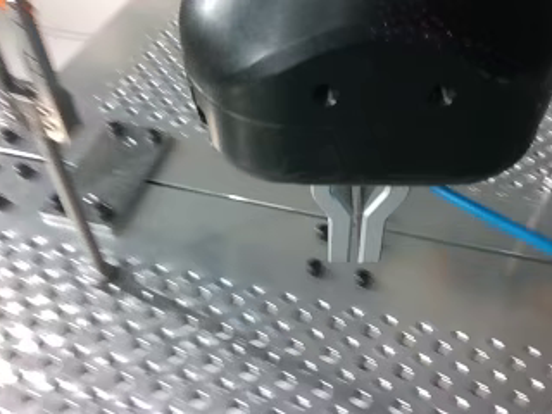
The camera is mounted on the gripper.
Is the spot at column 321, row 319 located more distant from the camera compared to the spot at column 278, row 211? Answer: Nope
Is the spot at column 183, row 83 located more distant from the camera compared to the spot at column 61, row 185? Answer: Yep
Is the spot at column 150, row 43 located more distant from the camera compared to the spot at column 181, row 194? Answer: Yep
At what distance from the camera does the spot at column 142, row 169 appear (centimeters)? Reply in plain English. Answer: Looks like 37.8 centimetres.
